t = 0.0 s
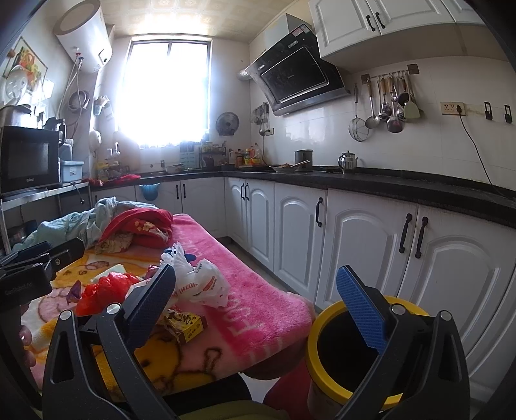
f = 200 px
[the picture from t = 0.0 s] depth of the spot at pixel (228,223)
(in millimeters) approx. 1895 millimetres
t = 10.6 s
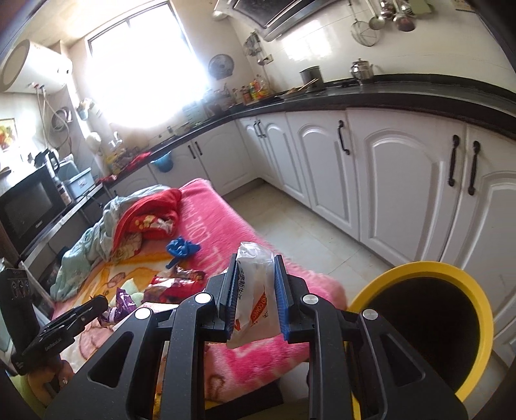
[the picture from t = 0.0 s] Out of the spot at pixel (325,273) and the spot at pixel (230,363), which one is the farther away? the spot at pixel (325,273)
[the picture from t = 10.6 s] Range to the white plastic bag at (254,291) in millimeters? approx. 108 millimetres
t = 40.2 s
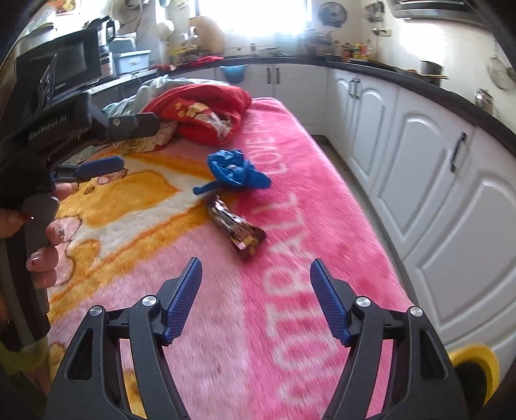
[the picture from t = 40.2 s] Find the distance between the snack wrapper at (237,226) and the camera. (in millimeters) approx. 179 millimetres
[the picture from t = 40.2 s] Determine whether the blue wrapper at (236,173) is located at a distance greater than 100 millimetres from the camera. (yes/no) yes
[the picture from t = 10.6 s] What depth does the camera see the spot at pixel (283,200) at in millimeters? approx. 1530 millimetres
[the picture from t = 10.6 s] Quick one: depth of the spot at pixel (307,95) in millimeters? approx. 740 millimetres
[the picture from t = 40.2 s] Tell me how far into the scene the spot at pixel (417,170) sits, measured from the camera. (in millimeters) approx. 524 millimetres
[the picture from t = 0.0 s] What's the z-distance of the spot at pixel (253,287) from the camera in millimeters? approx. 366 millimetres
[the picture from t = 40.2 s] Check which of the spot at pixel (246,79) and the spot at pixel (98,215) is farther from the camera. the spot at pixel (246,79)
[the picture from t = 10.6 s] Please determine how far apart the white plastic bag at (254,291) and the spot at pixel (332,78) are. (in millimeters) approx. 1429 millimetres
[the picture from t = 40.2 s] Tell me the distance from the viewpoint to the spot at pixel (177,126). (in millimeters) approx. 349 millimetres
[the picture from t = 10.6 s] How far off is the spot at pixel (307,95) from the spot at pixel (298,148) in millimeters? approx. 276 millimetres
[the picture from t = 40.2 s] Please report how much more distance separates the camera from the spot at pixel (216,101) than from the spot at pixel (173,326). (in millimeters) approx. 252 millimetres
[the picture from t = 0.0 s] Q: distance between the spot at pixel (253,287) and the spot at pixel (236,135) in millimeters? approx. 2260 millimetres
